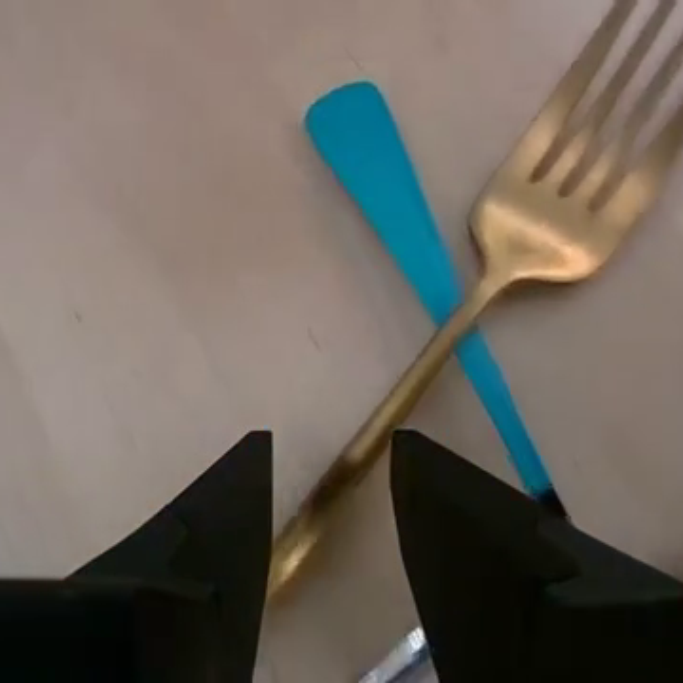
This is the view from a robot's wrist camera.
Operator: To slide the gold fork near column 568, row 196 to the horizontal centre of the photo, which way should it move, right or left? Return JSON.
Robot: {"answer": "left"}
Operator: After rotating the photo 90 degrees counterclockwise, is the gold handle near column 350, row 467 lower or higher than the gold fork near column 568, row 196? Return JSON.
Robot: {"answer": "lower"}
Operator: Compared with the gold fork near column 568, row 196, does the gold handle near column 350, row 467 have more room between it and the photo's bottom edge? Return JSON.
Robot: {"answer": "no"}
